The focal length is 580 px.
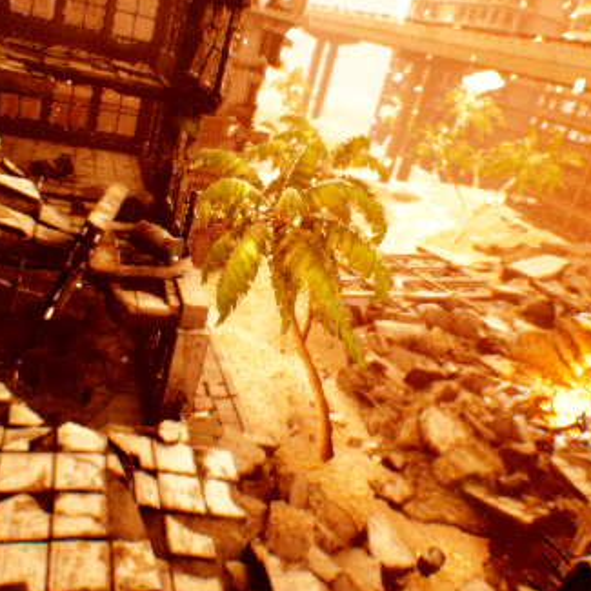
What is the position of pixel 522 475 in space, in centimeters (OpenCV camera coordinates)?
(814, 630, 2330)

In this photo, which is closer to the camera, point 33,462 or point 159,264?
point 33,462

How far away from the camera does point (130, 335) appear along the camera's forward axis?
14.2 metres

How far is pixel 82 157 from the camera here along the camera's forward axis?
16186 millimetres

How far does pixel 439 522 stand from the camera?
70.8ft

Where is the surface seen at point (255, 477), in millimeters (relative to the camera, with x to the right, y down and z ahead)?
(-1415, 5714, 20029)

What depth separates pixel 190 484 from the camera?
7.27 metres

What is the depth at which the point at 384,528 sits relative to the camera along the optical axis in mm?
19691

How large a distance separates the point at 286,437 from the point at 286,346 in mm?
6240

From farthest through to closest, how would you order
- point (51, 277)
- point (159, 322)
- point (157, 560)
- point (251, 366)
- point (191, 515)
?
1. point (251, 366)
2. point (51, 277)
3. point (159, 322)
4. point (191, 515)
5. point (157, 560)

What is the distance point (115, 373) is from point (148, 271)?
11.3 ft

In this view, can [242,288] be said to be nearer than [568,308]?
Yes

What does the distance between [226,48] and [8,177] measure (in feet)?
16.3

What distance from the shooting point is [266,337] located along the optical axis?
30478 millimetres

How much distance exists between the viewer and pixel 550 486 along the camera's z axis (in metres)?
23.8

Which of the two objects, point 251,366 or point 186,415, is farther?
point 251,366

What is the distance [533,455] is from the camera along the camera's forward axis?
2376cm

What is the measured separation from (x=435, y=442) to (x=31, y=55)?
19.3 m

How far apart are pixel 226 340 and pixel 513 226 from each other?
48.1 meters

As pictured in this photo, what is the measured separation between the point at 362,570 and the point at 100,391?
10.1 metres

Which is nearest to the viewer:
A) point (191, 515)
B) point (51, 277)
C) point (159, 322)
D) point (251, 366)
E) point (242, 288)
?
point (191, 515)

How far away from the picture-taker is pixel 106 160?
16.5 metres

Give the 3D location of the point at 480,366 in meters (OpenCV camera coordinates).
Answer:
(9.38, 3.36, 31.81)
